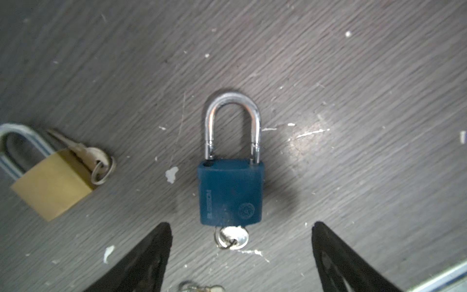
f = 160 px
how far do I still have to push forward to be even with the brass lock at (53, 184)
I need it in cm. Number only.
1
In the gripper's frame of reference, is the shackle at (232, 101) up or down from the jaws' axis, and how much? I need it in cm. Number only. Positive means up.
7
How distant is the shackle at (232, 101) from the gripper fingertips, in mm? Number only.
71
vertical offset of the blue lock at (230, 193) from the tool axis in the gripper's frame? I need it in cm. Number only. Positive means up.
2
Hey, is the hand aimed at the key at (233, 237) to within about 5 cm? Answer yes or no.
Yes
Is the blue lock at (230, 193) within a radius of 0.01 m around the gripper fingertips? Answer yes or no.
No
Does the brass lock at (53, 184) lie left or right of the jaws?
left
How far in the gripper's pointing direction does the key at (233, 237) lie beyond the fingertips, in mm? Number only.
13
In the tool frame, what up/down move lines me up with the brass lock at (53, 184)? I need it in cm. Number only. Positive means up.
3
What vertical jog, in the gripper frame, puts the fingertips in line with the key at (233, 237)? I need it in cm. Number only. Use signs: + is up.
-2
